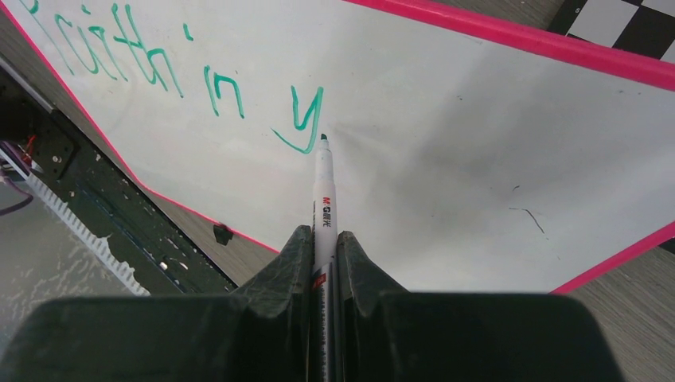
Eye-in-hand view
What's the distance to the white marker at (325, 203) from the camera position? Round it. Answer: I'd say 0.14 meters.
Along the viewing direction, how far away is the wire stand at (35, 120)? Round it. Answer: I can't answer that: there isn't a wire stand in the photo.
